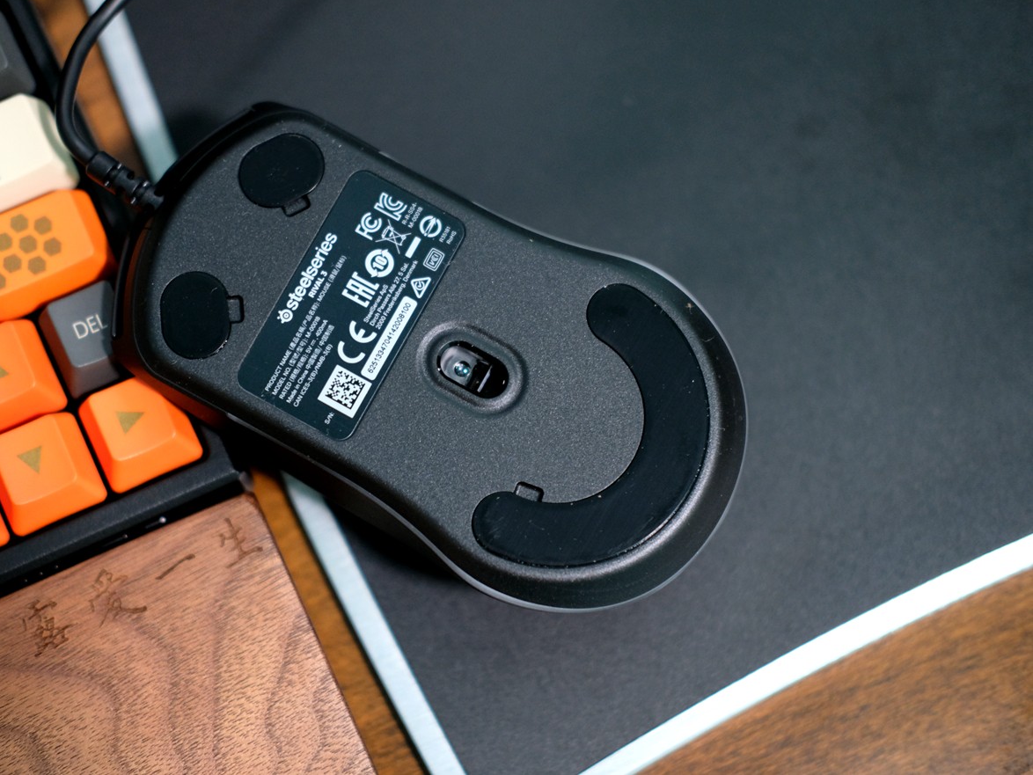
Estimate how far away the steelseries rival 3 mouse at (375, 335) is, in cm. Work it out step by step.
Opposite edges: (138, 234), (728, 502)
Real size ≈ 12.1 cm
Size in the image = sqrt((728 - 138)^2 + (502 - 234)^2) = 648 px
Focal length ≈ 1750 px
Depth = focal length * real size / size in the image = 1750 * 12.1 / 648 = 32.7 cm
